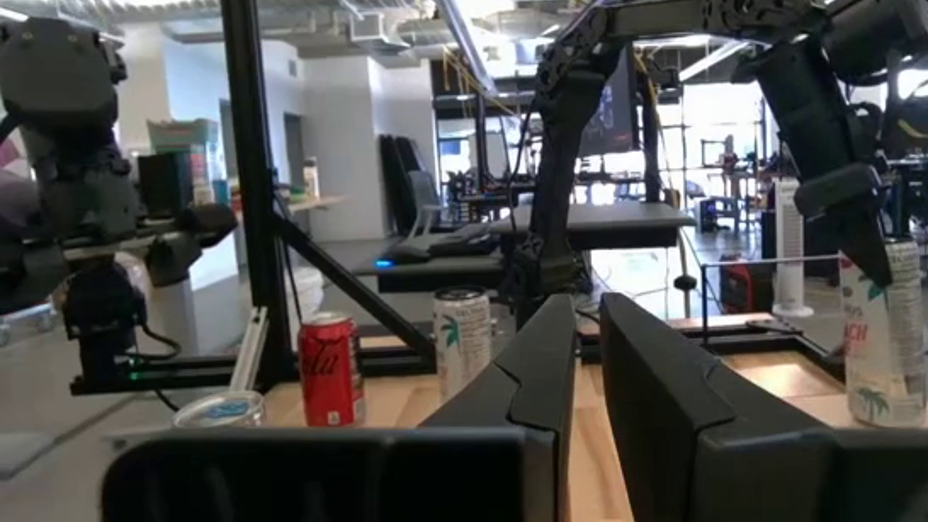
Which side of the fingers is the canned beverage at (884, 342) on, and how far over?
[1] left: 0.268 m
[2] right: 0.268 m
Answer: 2
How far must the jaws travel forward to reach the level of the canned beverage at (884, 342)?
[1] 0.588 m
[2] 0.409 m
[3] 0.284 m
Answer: 3
